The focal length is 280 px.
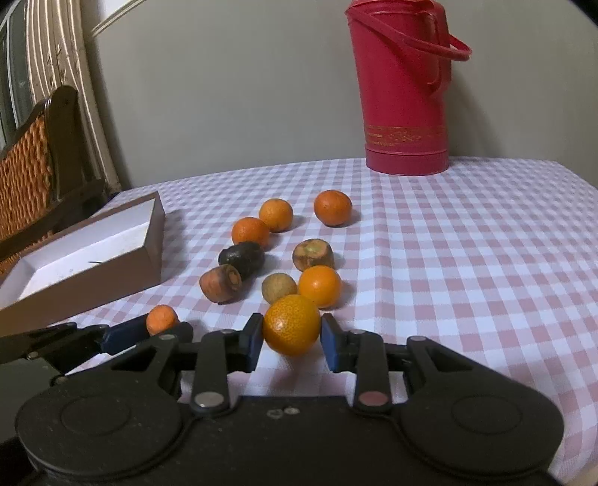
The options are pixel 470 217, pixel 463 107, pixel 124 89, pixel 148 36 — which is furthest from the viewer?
pixel 124 89

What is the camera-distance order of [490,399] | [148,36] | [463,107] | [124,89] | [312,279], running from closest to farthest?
[490,399] < [312,279] < [463,107] < [148,36] < [124,89]

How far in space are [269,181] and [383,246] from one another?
0.950ft

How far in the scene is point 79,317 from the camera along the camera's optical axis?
23.5 cm

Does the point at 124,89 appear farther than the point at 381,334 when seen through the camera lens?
Yes

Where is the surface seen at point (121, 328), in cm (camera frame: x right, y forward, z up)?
(-11.7, 16.0, -5.1)

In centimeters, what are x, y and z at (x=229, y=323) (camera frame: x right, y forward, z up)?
(-4.8, 20.5, -5.3)

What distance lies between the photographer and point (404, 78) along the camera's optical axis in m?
0.32

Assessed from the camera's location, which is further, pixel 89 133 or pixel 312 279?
pixel 89 133

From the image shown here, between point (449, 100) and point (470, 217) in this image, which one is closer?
point (470, 217)

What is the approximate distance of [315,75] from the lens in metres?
0.48

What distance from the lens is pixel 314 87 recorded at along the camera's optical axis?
0.49 meters

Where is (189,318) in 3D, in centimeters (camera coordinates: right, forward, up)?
(-8.5, 21.6, -5.3)

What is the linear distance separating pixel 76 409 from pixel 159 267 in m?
0.26

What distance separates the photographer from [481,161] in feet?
1.41

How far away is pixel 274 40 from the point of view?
45.1cm

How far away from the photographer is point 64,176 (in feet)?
1.86

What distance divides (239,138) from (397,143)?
0.36 meters

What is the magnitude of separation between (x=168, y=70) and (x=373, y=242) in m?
0.64

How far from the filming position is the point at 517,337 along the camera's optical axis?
0.14m

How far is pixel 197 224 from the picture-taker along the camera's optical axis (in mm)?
379

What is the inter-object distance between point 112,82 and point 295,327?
0.86m

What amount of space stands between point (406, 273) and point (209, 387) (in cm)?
19.5
